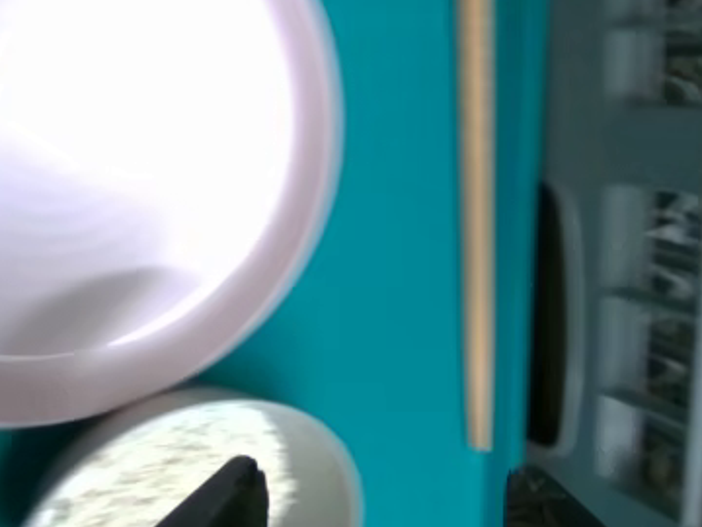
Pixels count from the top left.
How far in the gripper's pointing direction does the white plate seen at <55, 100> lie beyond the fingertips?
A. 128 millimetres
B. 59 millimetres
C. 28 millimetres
A
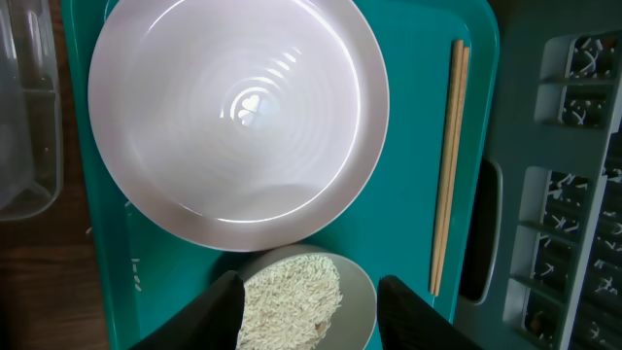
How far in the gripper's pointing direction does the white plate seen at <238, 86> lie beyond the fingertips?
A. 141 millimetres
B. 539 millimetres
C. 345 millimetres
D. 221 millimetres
A
